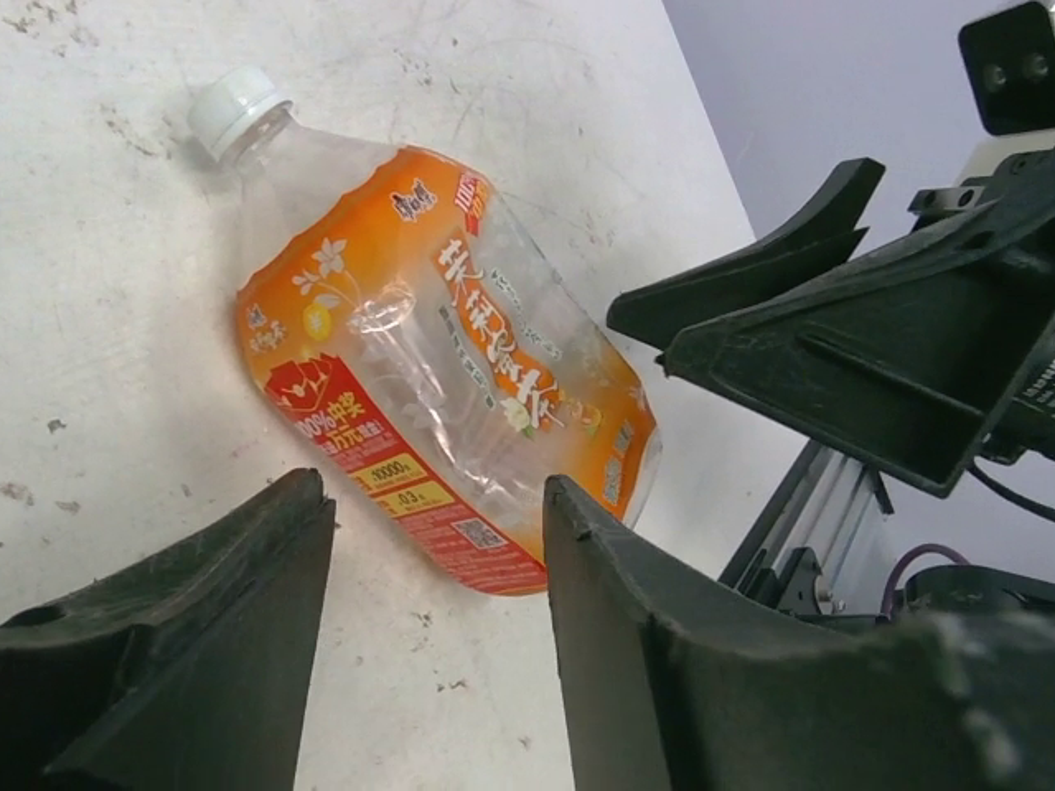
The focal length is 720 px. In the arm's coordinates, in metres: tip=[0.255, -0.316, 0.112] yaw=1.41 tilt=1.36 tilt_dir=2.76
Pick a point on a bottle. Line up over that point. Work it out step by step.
Bottle: at (432, 361)
Spot straight below the gripper: (208, 546)
Gap right in the picture ≈ 0.030 m
Gap up in the picture ≈ 0.051 m
Picture right, in the arm's axes = (cos(yaw), sin(yaw)) = (cos(1.41), sin(1.41)) = (0.160, 0.987)
Picture up, in the arm's axes = (-sin(yaw), cos(yaw)) = (-0.987, 0.160)
Move = gap right * picture right + gap up * picture up = 0.030 * (0.160, 0.987) + 0.051 * (-0.987, 0.160) = (-0.046, 0.038) m
New position = tip + move = (0.255, -0.316) + (-0.046, 0.038) = (0.209, -0.278) m
Length of the move = sqrt((-0.046)^2 + 0.038^2) = 0.060 m
Already lined up (within 0.02 m)? 0.060 >= 0.02, so no
